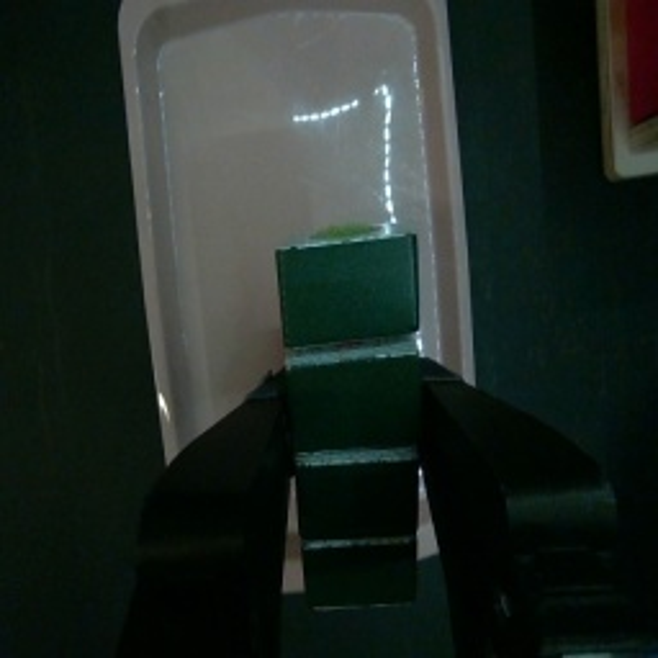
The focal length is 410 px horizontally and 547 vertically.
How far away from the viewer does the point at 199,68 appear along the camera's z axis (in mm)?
193

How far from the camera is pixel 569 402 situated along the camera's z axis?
0.213m

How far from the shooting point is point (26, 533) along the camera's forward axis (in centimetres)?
19.4

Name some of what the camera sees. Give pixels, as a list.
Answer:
- sushi roll (353, 289)

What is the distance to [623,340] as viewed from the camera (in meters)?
0.216

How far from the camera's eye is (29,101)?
7.48 inches

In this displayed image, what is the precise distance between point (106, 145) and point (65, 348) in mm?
76

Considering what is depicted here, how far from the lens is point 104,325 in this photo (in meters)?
0.195

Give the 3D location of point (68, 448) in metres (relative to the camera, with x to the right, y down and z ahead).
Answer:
(-0.128, 0.044, 0.194)

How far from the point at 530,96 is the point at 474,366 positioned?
11.0 cm

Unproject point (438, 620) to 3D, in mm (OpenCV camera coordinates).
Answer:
(56, 116, 211)

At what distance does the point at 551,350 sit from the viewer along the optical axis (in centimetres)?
21.2

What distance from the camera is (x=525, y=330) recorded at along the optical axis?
8.28 inches

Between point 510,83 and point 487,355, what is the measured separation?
107 millimetres

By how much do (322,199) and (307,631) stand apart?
16.5 centimetres
